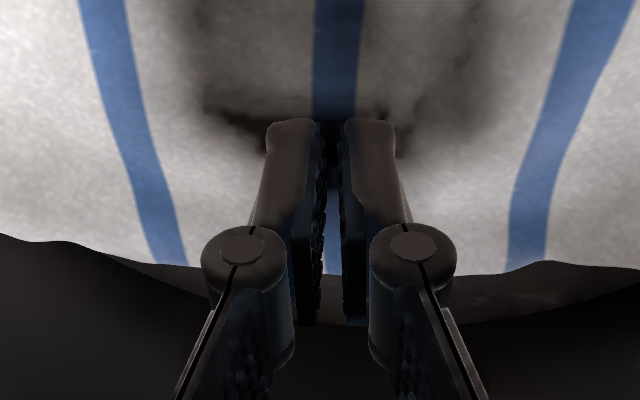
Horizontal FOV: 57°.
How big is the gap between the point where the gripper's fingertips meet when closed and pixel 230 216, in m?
0.04

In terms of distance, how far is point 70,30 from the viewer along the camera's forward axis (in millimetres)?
125

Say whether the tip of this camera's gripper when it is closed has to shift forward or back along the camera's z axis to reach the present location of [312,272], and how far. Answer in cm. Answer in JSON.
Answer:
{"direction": "back", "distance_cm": 2.5}

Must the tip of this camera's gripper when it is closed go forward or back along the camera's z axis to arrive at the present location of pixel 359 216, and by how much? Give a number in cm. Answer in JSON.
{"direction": "back", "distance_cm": 2.6}

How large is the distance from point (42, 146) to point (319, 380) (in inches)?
4.28

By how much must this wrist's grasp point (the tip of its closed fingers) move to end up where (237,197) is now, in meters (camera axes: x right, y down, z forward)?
(-0.025, 0.001, 0.023)

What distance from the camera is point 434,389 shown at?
0.263 ft

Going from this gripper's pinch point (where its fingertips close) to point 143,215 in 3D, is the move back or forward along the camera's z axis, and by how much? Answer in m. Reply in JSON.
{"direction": "forward", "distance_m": 0.023}

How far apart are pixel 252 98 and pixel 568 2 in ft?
0.22

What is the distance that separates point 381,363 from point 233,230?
37 millimetres

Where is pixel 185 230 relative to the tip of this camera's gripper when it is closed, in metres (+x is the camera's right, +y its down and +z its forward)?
(-0.039, 0.010, 0.027)

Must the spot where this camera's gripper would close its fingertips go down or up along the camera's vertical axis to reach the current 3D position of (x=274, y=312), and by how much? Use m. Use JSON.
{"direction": "down", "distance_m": 0.021}

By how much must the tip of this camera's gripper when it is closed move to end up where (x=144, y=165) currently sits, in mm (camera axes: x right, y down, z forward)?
(-48, -7, 18)

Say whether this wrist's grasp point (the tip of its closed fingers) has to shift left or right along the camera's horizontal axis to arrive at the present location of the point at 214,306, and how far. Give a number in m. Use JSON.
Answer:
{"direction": "left", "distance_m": 0.021}

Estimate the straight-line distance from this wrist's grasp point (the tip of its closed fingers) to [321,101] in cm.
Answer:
2.1

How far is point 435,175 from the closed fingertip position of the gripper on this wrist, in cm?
2.6

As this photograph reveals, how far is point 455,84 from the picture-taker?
4.96 inches

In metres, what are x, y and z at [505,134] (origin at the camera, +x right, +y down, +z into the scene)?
(0.041, -0.014, 0.130)

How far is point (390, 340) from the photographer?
0.11 metres

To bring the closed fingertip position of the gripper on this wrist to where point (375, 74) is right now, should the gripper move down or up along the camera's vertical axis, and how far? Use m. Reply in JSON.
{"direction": "up", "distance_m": 0.025}
